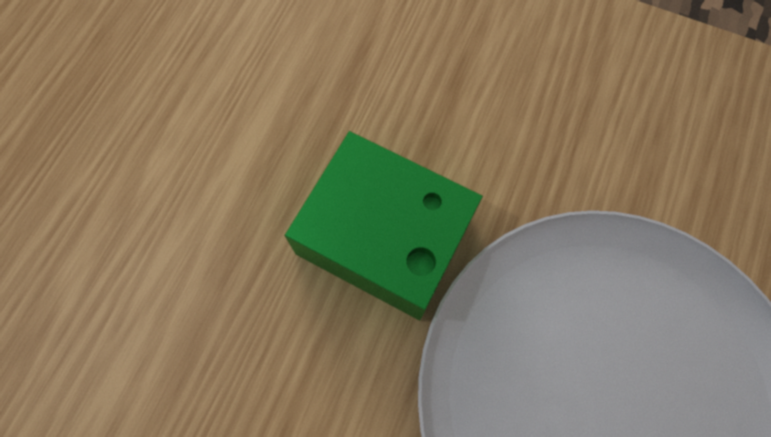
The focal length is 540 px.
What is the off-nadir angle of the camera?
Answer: 19°
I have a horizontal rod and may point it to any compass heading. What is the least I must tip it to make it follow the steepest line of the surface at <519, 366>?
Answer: 0°
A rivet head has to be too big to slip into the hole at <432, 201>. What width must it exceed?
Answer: 1 cm
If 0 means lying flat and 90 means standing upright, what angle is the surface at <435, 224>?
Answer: 0°
